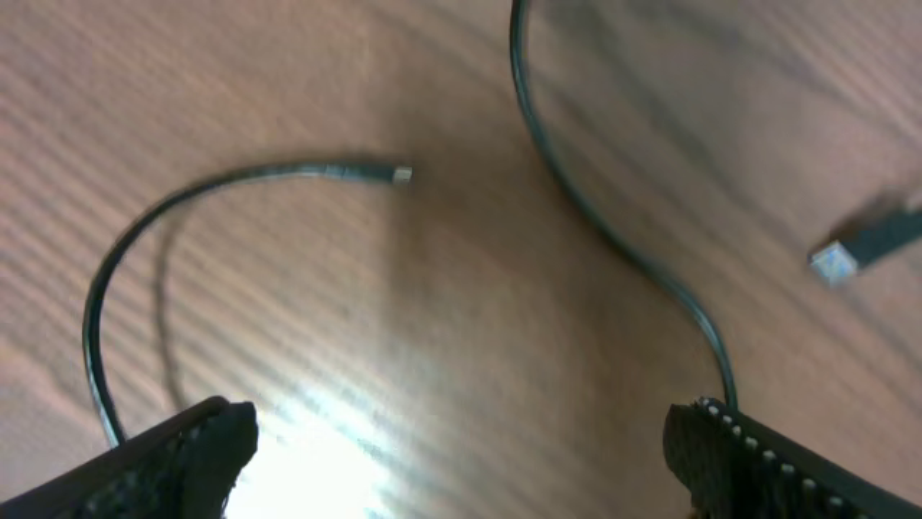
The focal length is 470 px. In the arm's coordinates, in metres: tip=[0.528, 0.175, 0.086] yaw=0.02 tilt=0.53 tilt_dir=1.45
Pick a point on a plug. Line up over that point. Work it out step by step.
Plug: at (865, 245)
Where the gripper would land: (442, 359)
Offset right in the picture ~ 0.177 m
Offset up in the picture ~ 0.046 m
Picture right, in the arm's axes = (cos(yaw), sin(yaw)) = (cos(0.02), sin(0.02)) = (1.000, 0.020)
Picture up, in the arm's axes = (-sin(yaw), cos(yaw)) = (-0.020, 1.000)
Move = offset right * picture right + offset up * picture up = 0.177 * (1.000, 0.020) + 0.046 * (-0.020, 1.000) = (0.176, 0.050) m
Target = tip + move = (0.528, 0.175) + (0.176, 0.050) = (0.704, 0.225) m
Distance to move = sqrt(0.176**2 + 0.050**2) = 0.183 m
Lined up already (within 0.02 m)? 0.183 >= 0.02, so no
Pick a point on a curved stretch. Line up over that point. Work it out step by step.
Curved stretch: at (605, 231)
Where the gripper would land: (442, 359)
Offset right in the picture ~ 0.067 m
Offset up in the picture ~ 0.052 m
Picture right, in the arm's axes = (cos(yaw), sin(yaw)) = (cos(0.02), sin(0.02)) = (1.000, 0.020)
Picture up, in the arm's axes = (-sin(yaw), cos(yaw)) = (-0.020, 1.000)
Move = offset right * picture right + offset up * picture up = 0.067 * (1.000, 0.020) + 0.052 * (-0.020, 1.000) = (0.066, 0.053) m
Target = tip + move = (0.528, 0.175) + (0.066, 0.053) = (0.594, 0.228) m
Distance to move = sqrt(0.066**2 + 0.053**2) = 0.085 m
Lined up already (within 0.02 m)? 0.085 >= 0.02, so no
